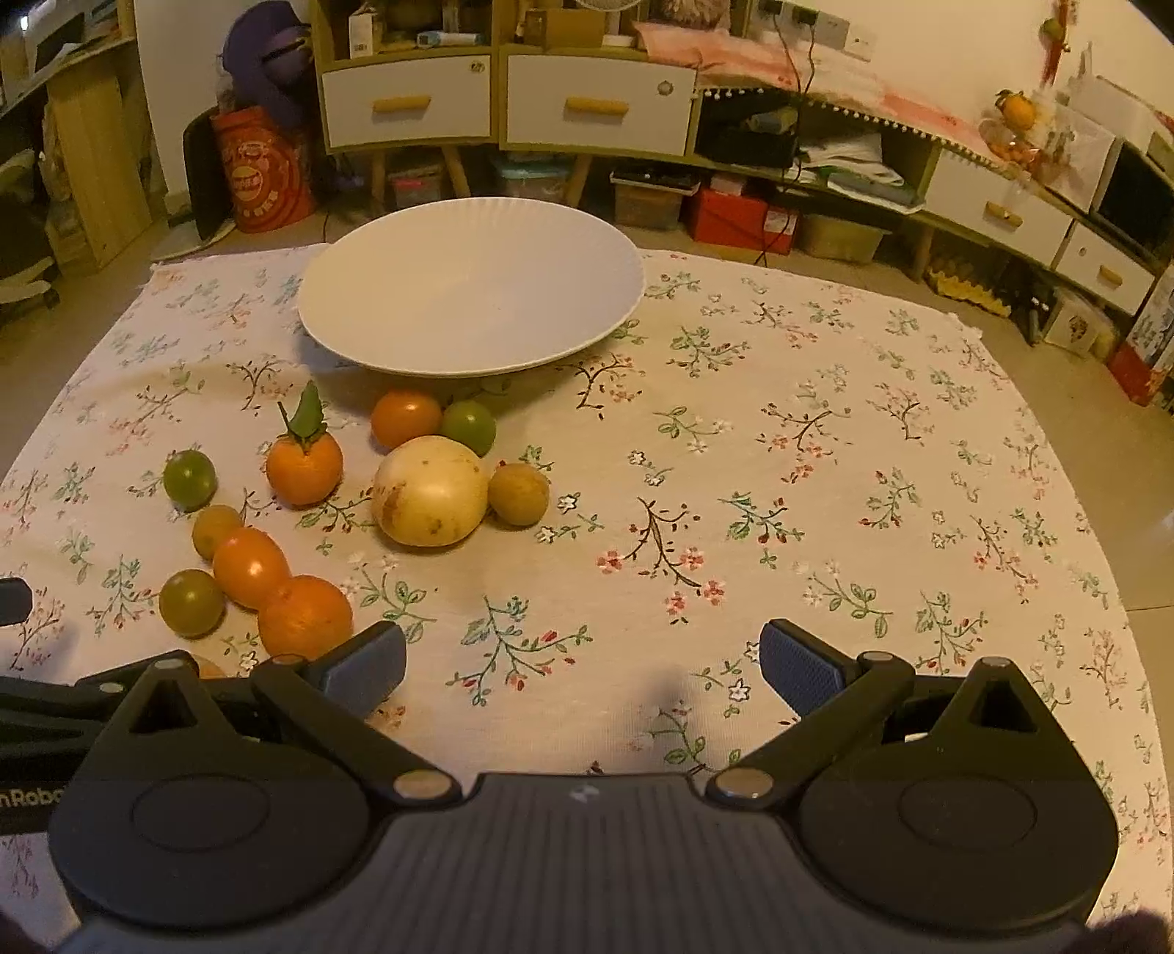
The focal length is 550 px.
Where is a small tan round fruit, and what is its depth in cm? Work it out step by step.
Position in the image: (519, 492)
Edges: (519, 463), (519, 526)
Size in the image = 526 − 463 = 63 px
Actual size ≈ 2.6 cm
Depth = focal length × actual size ÷ size in the image = 550 × 2.6 ÷ 63 = 22.7 cm
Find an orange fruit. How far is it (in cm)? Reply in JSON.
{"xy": [307, 617], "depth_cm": 17.8}
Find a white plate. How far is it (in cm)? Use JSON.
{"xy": [462, 286], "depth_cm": 34.6}
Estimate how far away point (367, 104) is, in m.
0.84
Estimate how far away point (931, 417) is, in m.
0.31
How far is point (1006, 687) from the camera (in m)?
0.07
